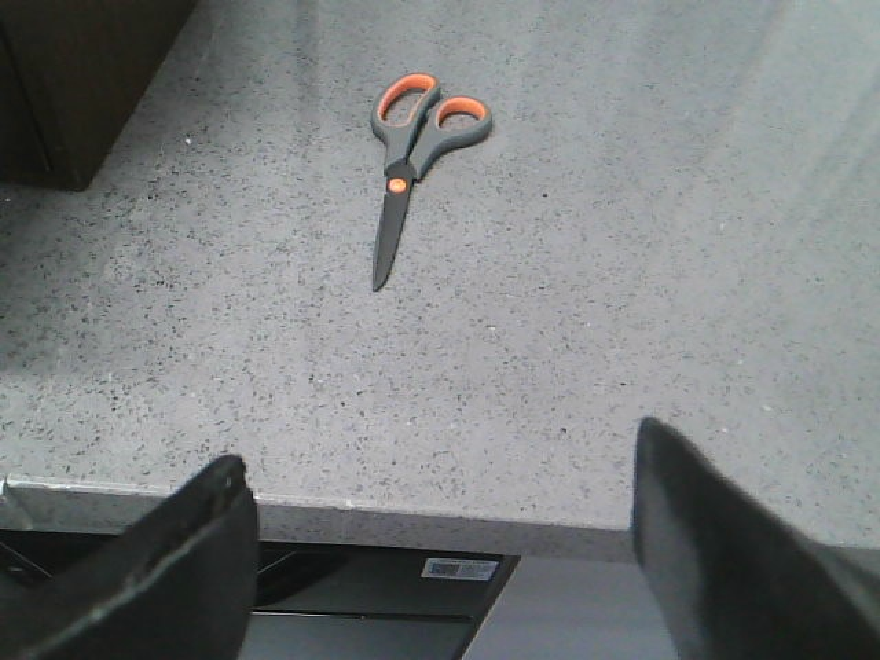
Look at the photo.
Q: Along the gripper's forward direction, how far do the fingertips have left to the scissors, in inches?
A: 14.0 inches.
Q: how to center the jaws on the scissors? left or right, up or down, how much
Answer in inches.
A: 0.7 inches to the left, 0.8 inches up.
